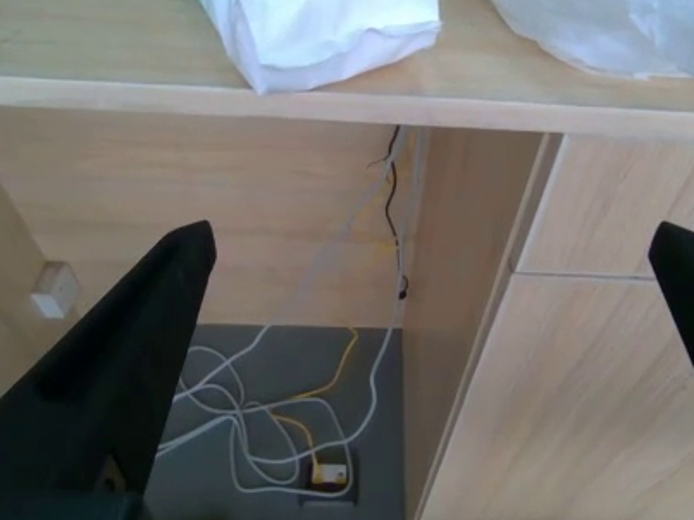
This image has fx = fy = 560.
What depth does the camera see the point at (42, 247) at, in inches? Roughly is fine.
Depth: 45 inches.
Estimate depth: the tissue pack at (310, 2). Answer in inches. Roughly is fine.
Roughly 11 inches.
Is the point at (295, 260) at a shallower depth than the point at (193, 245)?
no
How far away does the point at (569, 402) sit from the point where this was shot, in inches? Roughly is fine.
It's 23 inches away.
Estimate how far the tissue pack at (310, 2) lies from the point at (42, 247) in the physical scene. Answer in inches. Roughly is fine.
Close to 41 inches.
